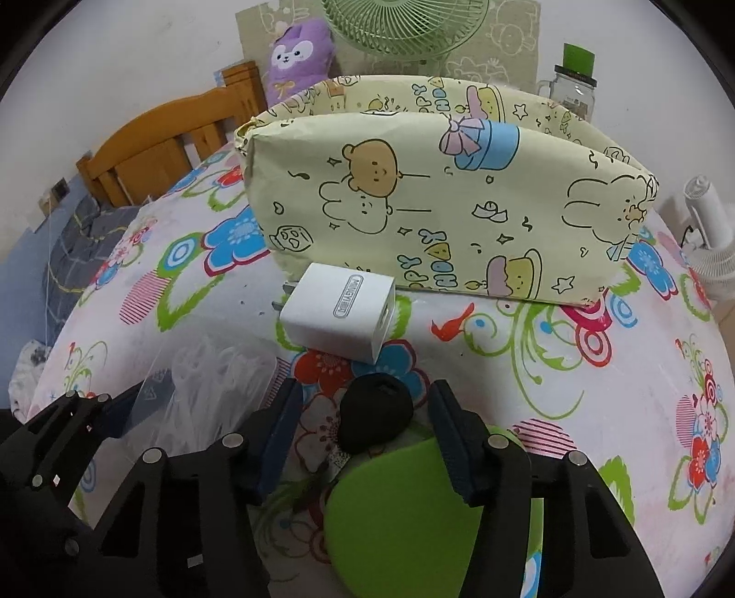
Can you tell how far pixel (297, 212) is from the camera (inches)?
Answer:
Roughly 4.7 in.
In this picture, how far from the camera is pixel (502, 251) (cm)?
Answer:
It's 11.7 cm away.
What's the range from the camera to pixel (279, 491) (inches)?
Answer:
It's about 4.0 in away.
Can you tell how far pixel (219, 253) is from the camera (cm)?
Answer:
I'd estimate 20.0 cm.
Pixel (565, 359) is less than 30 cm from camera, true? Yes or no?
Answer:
yes
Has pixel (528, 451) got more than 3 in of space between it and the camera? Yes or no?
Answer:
yes
